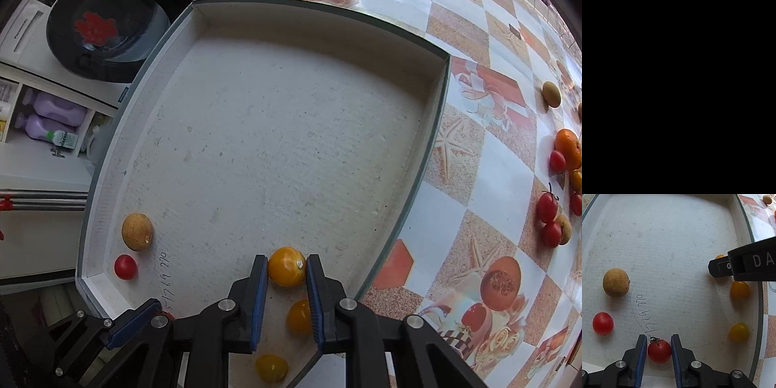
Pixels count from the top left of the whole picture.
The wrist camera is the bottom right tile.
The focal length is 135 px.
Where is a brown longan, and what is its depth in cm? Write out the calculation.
Pixel: (615, 282)
Endpoints: (616, 267), (616, 297)
Span in the image = 297 - 267 = 30 px
True span ≈ 2.7 cm
Distance from the camera = focal length × true span / span in the image = 135 × 2.7 / 30 = 12.2 cm
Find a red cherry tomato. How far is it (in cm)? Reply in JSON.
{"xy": [659, 350], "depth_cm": 11.3}
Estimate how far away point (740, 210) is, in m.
0.14
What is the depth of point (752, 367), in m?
0.10
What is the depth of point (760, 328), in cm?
10.7
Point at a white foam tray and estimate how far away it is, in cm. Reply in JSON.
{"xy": [680, 226], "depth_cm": 15.2}
